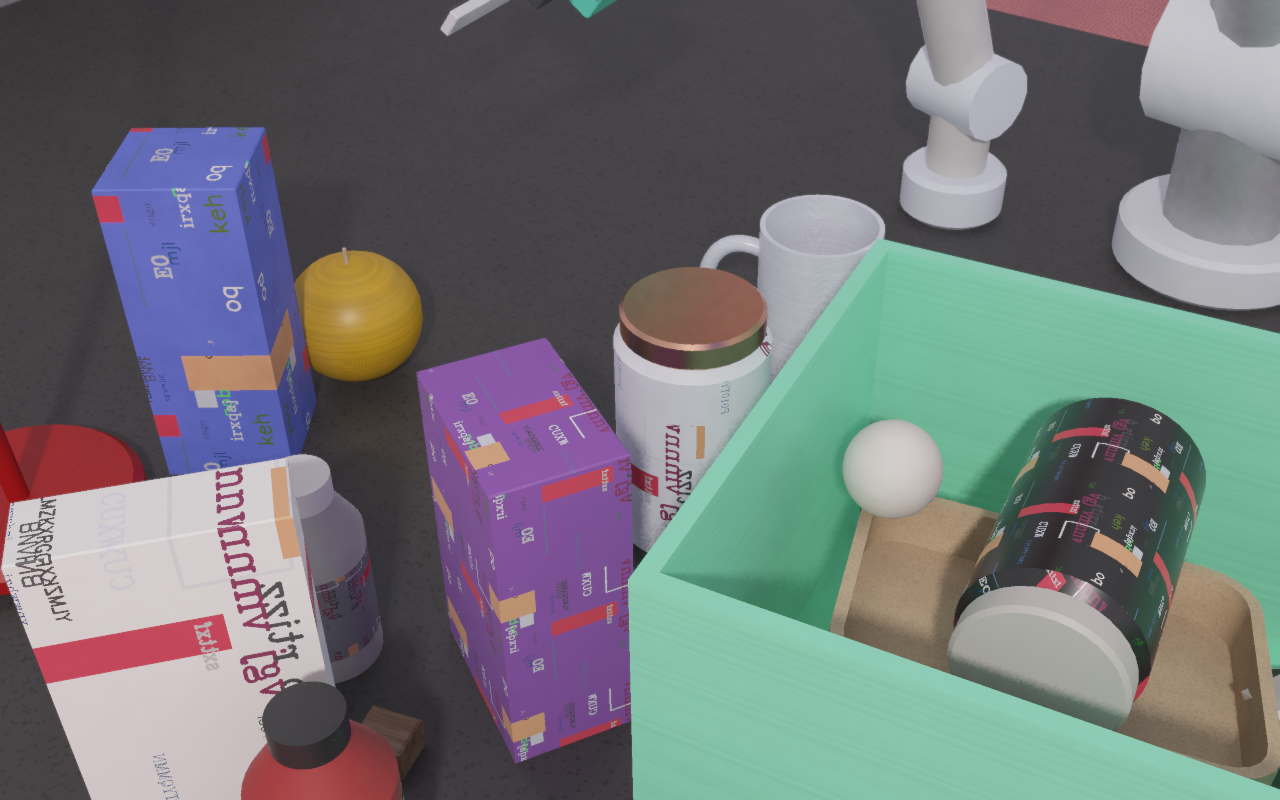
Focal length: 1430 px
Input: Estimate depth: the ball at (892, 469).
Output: approximately 0.595 m
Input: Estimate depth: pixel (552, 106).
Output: approximately 1.190 m
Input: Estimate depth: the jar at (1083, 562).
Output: approximately 0.525 m
